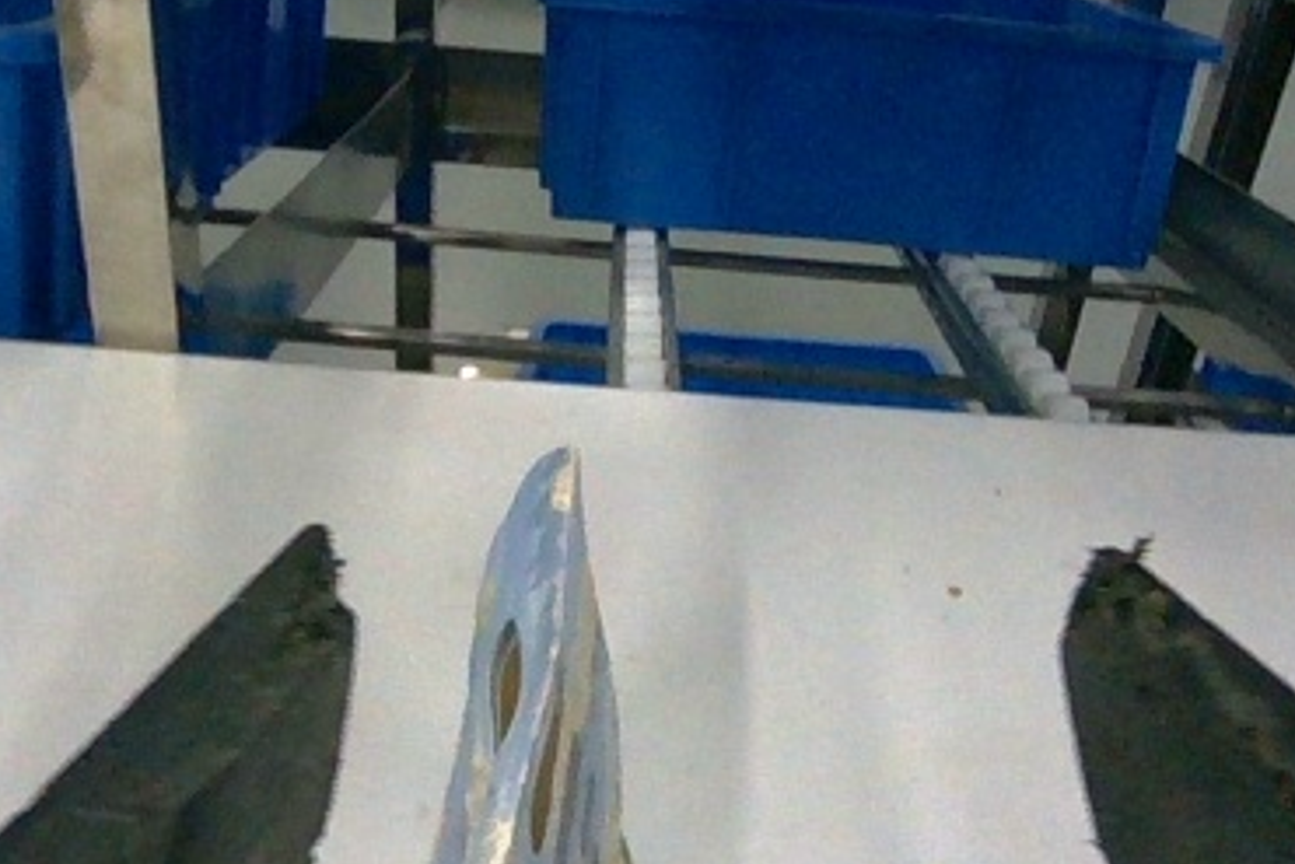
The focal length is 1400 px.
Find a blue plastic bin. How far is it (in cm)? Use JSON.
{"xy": [757, 99], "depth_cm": 99.8}
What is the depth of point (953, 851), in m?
0.410
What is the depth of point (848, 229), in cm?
103.1
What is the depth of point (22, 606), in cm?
47.6
